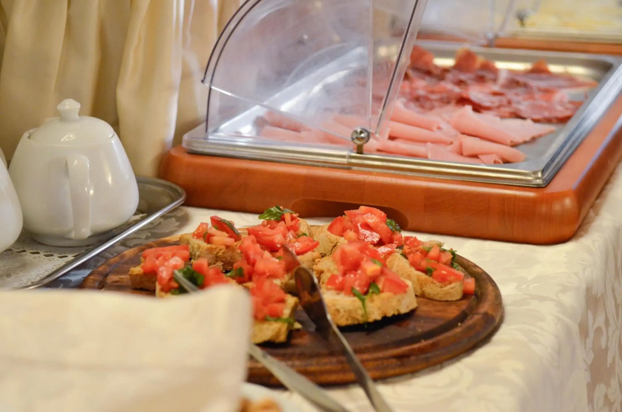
* **distance camera to the teapot lid at (72,127):** 99.4cm
* **distance camera to the stainless steel tray at (142,217):** 109.6cm
* **distance camera to the sliced ham at (497,128):** 121.5cm
